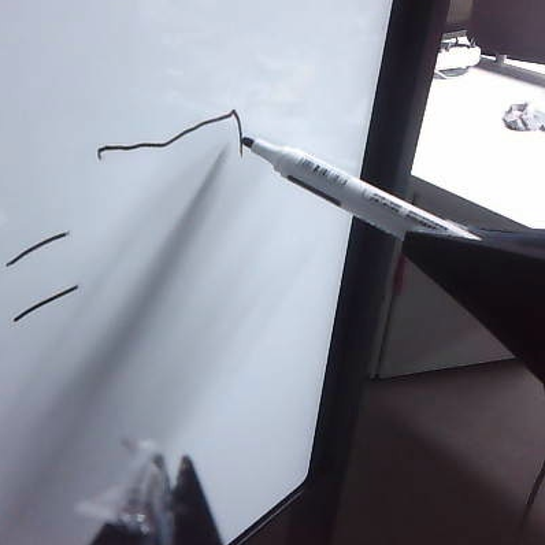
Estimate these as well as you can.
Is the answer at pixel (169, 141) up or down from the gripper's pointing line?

down

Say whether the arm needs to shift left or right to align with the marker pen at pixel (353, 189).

right

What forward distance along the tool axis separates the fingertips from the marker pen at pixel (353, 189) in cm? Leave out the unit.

18.6

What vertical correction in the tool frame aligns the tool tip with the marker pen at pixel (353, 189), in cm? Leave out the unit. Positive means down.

3.8

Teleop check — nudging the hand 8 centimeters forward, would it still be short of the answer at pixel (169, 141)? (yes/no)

yes

